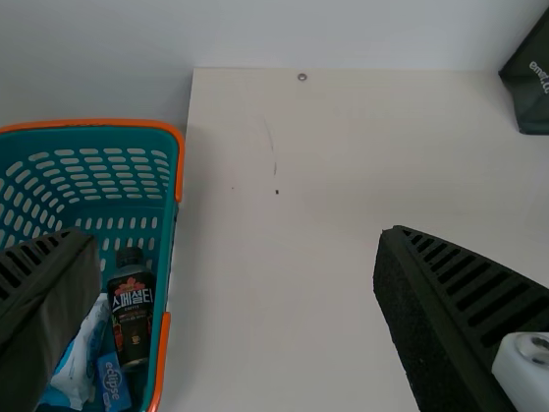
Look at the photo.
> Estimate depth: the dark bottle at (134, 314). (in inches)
About 19.5 in
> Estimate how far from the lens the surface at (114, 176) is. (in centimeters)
About 57.8 cm
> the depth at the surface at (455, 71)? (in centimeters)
About 61.0 cm
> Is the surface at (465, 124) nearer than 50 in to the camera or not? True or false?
True
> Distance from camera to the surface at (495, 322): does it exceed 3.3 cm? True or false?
True
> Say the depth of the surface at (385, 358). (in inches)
About 16.4 in
